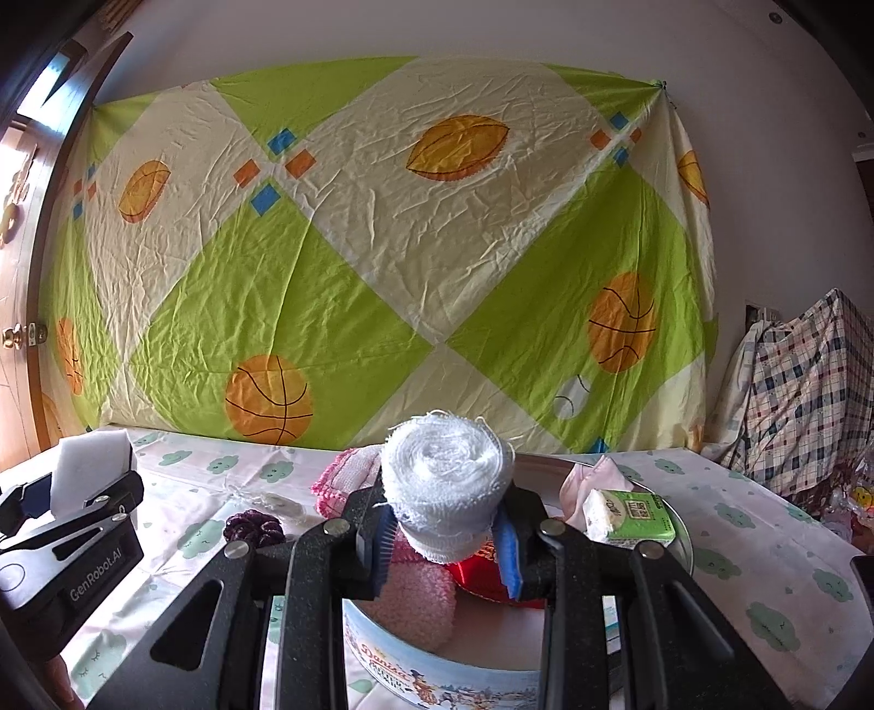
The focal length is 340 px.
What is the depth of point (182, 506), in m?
0.274
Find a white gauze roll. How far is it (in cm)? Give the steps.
Location: (447, 469)
Endpoints: (381, 459), (496, 507)
Size in pixels = sqrt((496 - 381)^2 + (507 - 459)^2) = 125 px
Actual size: about 3.3 cm
Distance = focal length * actual size / size in pixels = 340 * 3.3 / 125 = 9.0 cm
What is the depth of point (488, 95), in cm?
39.0
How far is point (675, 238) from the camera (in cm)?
44.6
